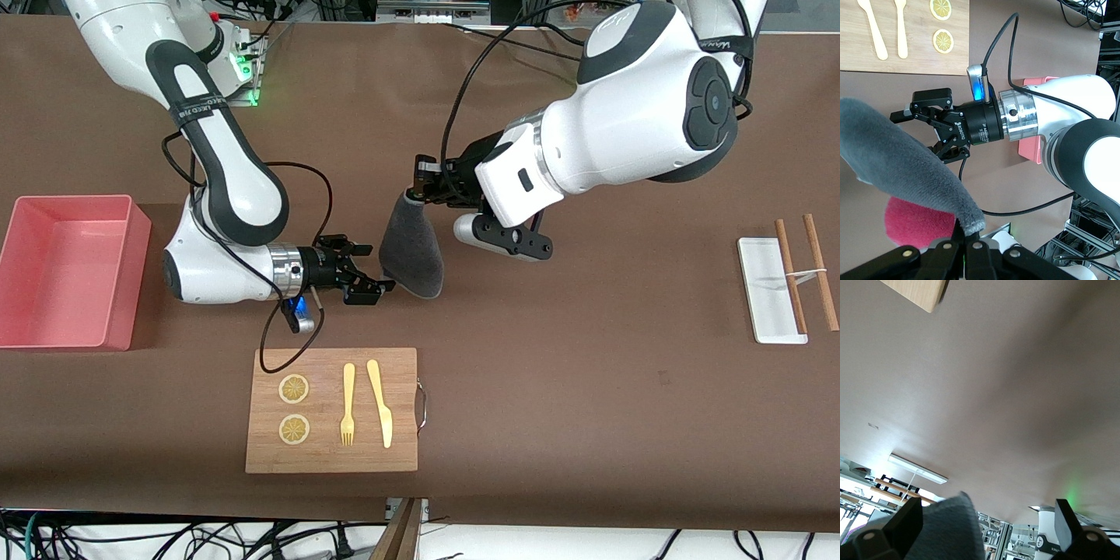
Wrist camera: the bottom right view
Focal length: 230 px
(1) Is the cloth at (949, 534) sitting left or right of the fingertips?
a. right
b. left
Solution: b. left
